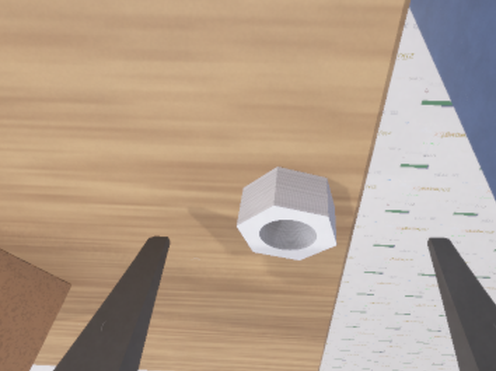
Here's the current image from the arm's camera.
(1) Is the robot's tool lined up with the nut, allowing 0.9 cm of error? Yes or no?
Solution: No.
